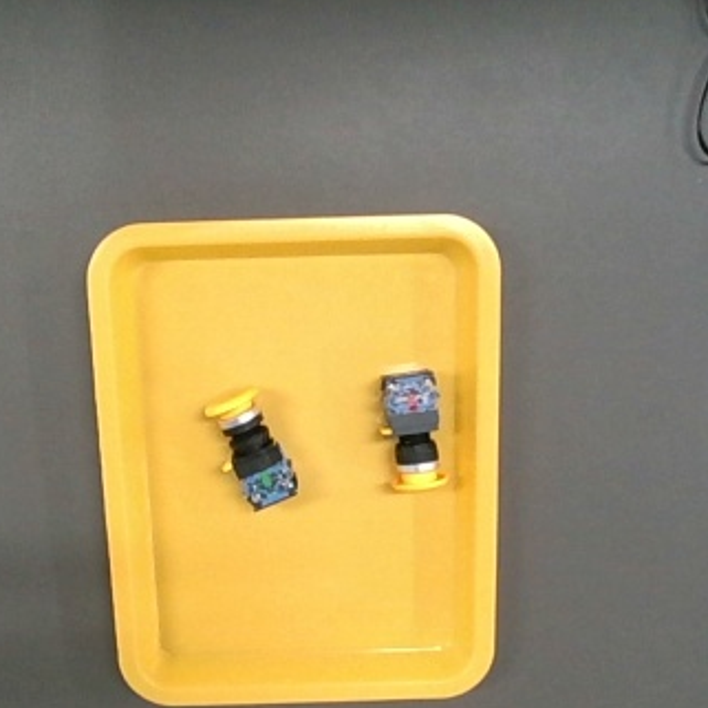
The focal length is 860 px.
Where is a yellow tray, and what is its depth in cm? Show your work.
Position in the image: (342, 594)
Edge pixels: (292, 219), (305, 700)
Size in pixels = √((305 - 292)² + (700 - 219)²) = 481 px
Real size ≈ 33.3 cm
Distance from the camera = focal length × real size / size in pixels = 860 × 33.3 / 481 = 59.5 cm
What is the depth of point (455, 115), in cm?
55.3
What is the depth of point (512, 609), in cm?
62.3
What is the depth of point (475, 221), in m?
0.567
